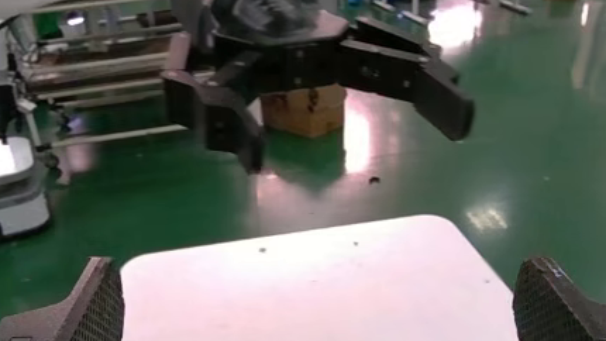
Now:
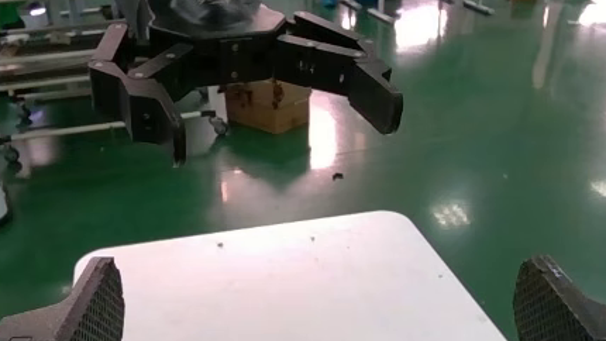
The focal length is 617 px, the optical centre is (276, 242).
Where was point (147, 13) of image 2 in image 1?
[209, 21]
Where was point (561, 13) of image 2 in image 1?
[601, 11]
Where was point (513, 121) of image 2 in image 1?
[553, 123]
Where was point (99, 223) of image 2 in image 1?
[137, 228]
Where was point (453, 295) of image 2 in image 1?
[498, 300]
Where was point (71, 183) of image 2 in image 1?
[109, 189]
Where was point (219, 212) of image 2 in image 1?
[255, 217]
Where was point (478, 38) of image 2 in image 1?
[515, 39]
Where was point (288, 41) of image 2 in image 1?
[352, 47]
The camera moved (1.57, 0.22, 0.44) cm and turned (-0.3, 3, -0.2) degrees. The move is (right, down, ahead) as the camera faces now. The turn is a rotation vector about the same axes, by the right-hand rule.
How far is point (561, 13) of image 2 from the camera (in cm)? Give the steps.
In image 1: (601, 11)
Lens distortion: small
With the camera's turn undone = (601, 11) rotated by (0.3, -3, 0.2) degrees = (562, 14)
Disparity in x = 562 − 561 = 1 px, too small to triangulate
Depth by eye ≈ 472.5 cm
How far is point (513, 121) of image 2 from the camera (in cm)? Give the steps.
In image 1: (553, 123)
Lens distortion: small
With the camera's turn undone = (553, 123) rotated by (0.3, -3, 0.2) degrees = (516, 123)
Disparity in x = 516 − 513 = 3 px, too small to triangulate
Depth by eye ≈ 306.3 cm
